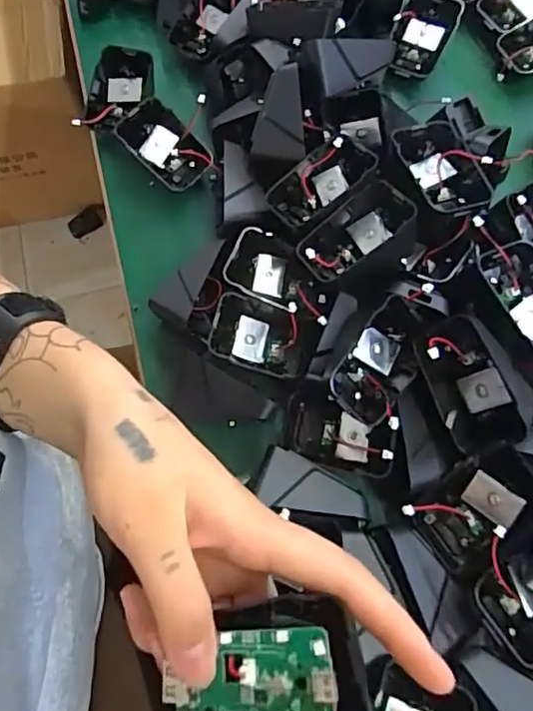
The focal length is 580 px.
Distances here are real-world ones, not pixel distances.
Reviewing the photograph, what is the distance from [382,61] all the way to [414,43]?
92 mm

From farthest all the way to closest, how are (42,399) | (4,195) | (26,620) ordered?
(4,195)
(26,620)
(42,399)

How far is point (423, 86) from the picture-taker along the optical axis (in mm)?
435

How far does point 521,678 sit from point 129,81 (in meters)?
0.452

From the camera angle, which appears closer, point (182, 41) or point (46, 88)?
point (182, 41)

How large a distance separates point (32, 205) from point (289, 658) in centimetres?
112.2

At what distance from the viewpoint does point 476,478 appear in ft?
1.128

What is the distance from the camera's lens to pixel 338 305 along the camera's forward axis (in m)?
0.361

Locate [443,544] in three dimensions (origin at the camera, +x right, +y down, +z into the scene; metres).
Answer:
(0.098, 0.101, 0.347)

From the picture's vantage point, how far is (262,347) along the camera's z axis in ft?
1.264

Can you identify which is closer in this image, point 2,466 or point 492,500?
point 2,466

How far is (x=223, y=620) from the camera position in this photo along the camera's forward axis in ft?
0.759

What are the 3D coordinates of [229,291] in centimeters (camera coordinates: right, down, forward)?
(-2.4, -4.4, 36.7)

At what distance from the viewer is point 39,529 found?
347 mm

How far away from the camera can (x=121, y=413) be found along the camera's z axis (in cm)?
24.6

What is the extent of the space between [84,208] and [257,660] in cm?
111.2

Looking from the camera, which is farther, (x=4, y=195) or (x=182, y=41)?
(x=4, y=195)

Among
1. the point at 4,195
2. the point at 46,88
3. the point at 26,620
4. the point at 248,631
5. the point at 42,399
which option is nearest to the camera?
the point at 248,631

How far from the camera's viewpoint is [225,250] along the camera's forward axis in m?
0.374

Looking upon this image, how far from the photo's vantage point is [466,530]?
34.6 centimetres

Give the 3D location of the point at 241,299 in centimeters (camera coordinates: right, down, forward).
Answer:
(-1.7, -4.0, 37.1)

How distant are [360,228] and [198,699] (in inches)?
9.98

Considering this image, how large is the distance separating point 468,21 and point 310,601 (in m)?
0.466
